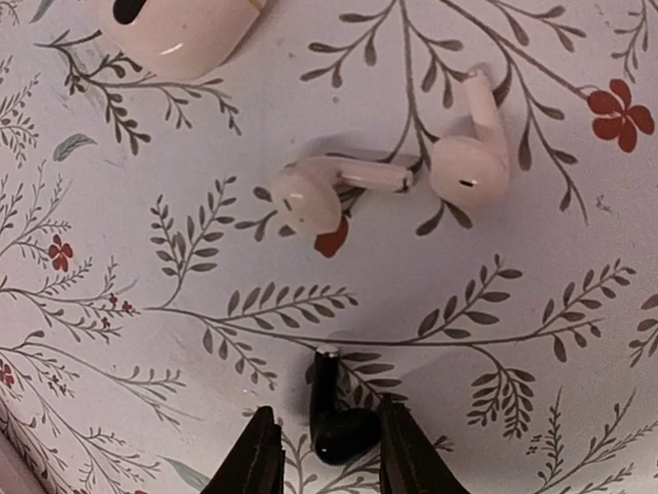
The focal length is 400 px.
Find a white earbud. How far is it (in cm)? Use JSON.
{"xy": [304, 191], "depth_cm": 8.4}
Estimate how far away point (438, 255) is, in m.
0.09
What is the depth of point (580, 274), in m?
0.08
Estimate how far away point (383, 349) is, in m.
0.09
